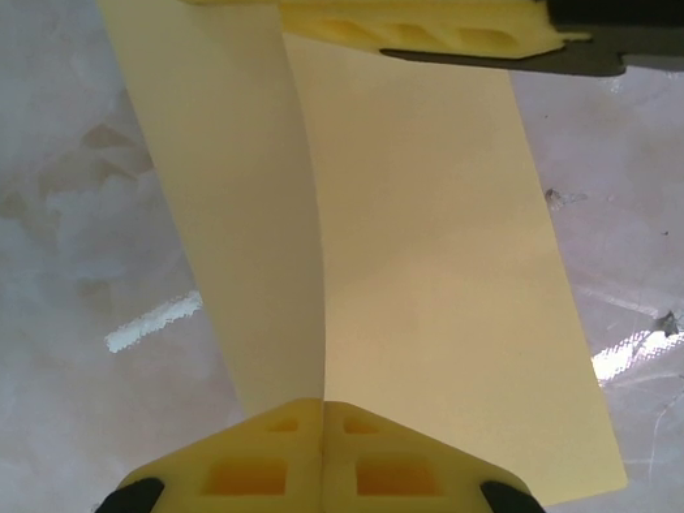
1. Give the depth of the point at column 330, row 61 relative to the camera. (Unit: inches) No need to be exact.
about 6 in
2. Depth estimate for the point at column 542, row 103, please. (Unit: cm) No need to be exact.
about 16 cm
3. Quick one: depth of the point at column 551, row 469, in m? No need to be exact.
about 0.17 m
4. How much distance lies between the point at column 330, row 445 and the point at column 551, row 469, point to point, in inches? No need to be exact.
about 5 in
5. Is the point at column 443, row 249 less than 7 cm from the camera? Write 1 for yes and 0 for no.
0
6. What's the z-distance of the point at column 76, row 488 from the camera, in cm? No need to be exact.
about 17 cm
